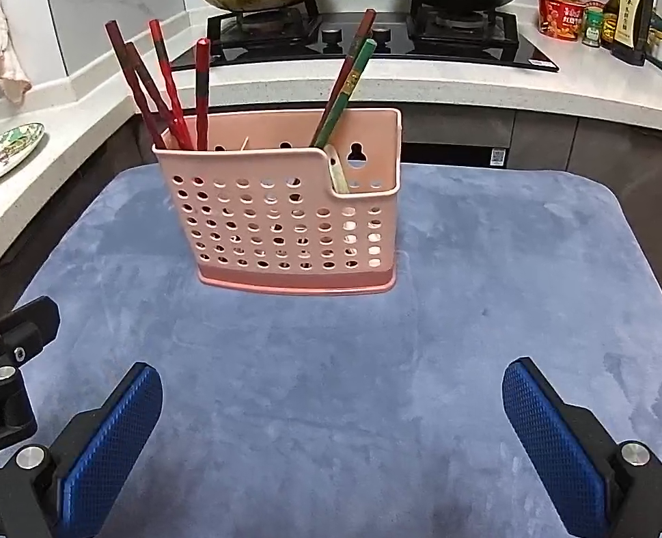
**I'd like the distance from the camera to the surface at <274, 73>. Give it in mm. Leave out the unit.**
646

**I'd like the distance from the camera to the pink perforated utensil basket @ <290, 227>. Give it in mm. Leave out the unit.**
321

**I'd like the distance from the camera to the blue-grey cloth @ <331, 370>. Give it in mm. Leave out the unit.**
318

